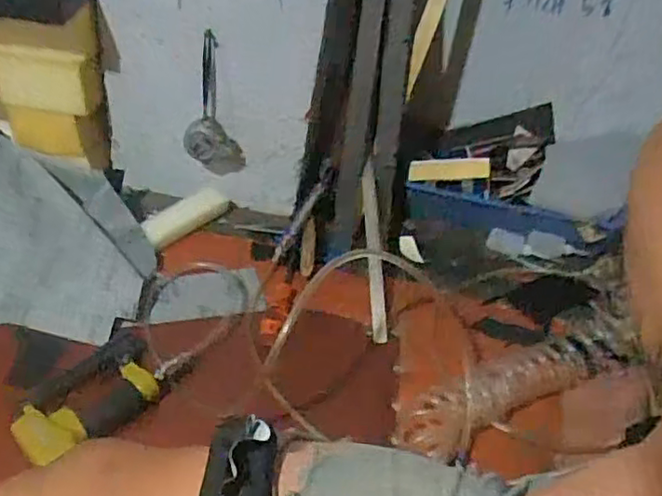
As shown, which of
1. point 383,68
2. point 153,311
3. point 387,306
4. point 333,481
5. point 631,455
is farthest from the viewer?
point 383,68

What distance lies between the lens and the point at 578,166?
1.192 meters

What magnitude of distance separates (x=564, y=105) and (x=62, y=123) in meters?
0.855

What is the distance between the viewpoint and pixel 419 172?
1.090m

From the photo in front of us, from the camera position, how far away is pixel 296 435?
522 millimetres

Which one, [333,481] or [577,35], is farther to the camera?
[577,35]

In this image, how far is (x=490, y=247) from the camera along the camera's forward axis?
3.599 feet

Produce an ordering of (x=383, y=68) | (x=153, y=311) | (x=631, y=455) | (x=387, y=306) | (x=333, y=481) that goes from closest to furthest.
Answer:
(x=631, y=455) < (x=333, y=481) < (x=153, y=311) < (x=387, y=306) < (x=383, y=68)

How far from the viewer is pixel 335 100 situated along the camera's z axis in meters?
1.031

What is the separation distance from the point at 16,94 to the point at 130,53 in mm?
220

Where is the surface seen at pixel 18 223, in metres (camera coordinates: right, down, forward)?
(-0.484, -0.039, 0.924)

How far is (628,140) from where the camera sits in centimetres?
120.6

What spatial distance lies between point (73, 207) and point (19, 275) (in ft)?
0.511

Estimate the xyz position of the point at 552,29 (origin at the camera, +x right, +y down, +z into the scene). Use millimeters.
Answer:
(355, -360, 1152)

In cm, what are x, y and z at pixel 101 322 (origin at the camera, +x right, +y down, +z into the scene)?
(-31.4, 10.1, 82.9)

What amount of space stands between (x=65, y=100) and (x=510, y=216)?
0.749 meters

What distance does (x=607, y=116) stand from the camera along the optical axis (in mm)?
1207

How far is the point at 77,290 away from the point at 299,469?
51.4 cm

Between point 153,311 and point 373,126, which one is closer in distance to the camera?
point 153,311

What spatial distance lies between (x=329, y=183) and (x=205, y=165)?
0.690ft

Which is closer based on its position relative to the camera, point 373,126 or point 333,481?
point 333,481

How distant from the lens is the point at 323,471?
454mm

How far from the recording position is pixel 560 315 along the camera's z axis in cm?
102.2
